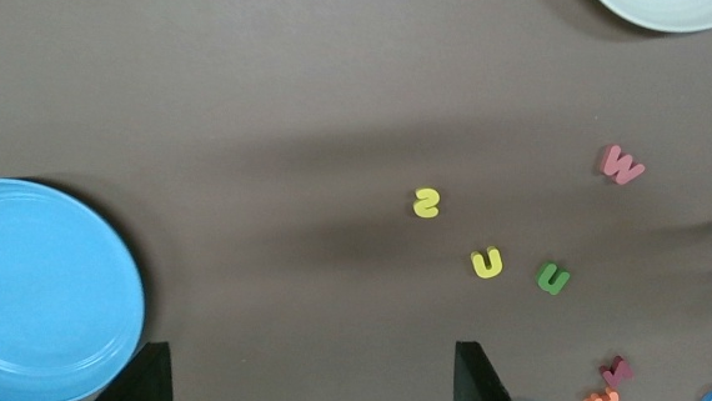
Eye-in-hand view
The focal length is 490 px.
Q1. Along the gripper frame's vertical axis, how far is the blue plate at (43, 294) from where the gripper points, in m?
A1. 0.063 meters down

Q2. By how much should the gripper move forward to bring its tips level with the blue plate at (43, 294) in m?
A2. ~0.232 meters

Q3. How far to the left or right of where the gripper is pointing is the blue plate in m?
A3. 0.242 meters to the left

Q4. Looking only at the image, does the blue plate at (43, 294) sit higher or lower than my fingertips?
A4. higher

